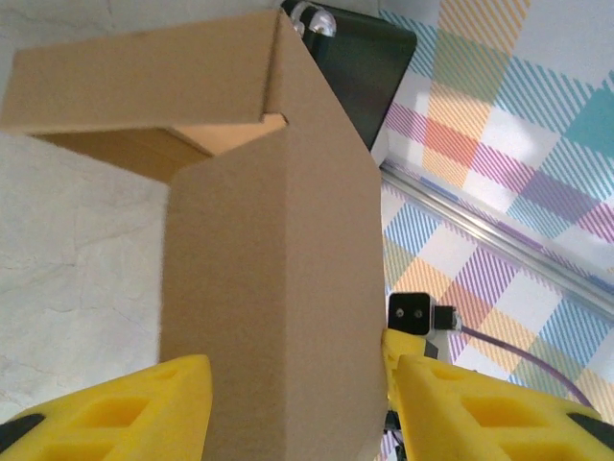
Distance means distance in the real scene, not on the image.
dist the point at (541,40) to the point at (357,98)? around 18.2 centimeters
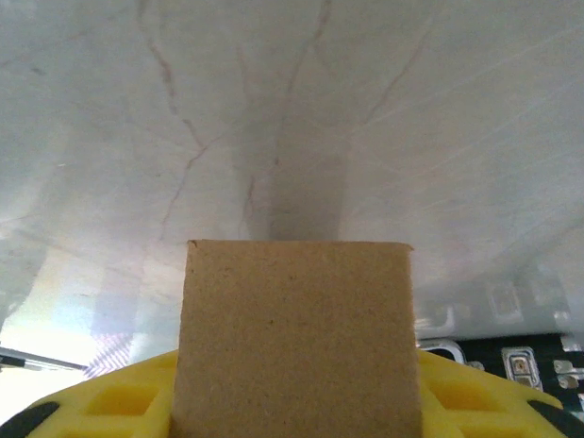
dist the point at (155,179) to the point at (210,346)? around 5.1 centimeters
